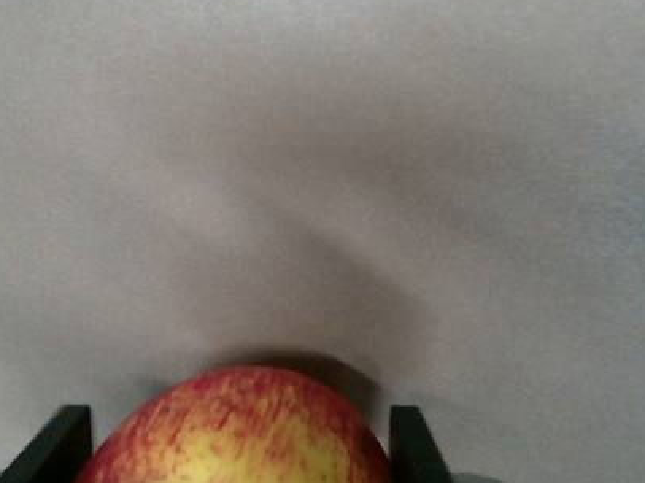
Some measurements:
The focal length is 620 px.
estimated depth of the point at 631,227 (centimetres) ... 14.4
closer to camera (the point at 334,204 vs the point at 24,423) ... point at 334,204
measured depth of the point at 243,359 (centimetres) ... 16.4
